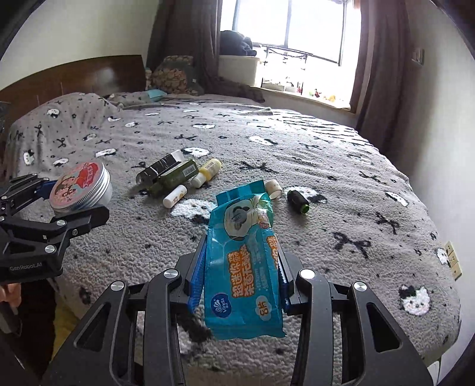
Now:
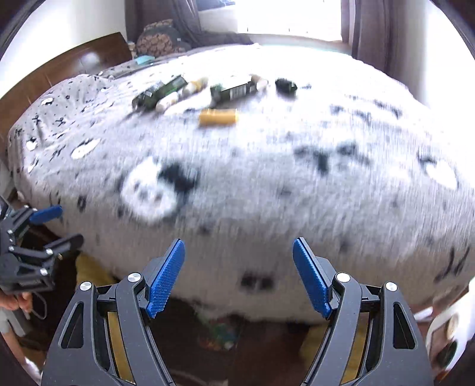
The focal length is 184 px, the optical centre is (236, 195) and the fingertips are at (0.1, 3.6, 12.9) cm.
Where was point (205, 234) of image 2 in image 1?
[216, 371]
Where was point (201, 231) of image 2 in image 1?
[212, 369]
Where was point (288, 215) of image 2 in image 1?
[280, 365]
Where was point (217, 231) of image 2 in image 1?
[226, 370]
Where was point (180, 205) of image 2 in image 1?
[194, 348]
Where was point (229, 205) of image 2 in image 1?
[237, 355]
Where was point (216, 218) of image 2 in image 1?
[226, 363]
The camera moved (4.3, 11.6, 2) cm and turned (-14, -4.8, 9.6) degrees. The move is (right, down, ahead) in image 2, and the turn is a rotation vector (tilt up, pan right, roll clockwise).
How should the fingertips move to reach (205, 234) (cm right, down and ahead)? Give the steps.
Match in image 1: (216, 371)
Lens distortion: too large to triangulate
Depth by eye ~ 14.2 cm
Right of the camera = (x - centre x) * depth / focal length = (205 - 236) * 14.2 / 184 = -2.4 cm
Down from the camera = (y - centre y) * depth / focal length = (234 - 195) * 14.2 / 184 = 3.0 cm
From the fingertips = (right, down, depth) - fingertips = (-2.4, 3.0, 14.2) - (0.1, 3.6, 12.9) = (-2.5, -0.6, 1.3) cm
Between the fingers? maybe
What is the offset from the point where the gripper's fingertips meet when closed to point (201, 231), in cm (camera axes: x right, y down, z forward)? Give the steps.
Match in image 1: (212, 369)
Lens distortion: too large to triangulate
Depth by eye ~ 14.3 cm
Right of the camera ~ -2.9 cm
Down from the camera ~ 2.9 cm
From the fingertips = (right, down, depth) - fingertips = (-2.9, 2.9, 14.3) - (0.1, 3.6, 12.9) = (-3.0, -0.7, 1.4) cm
Between the fingers? no
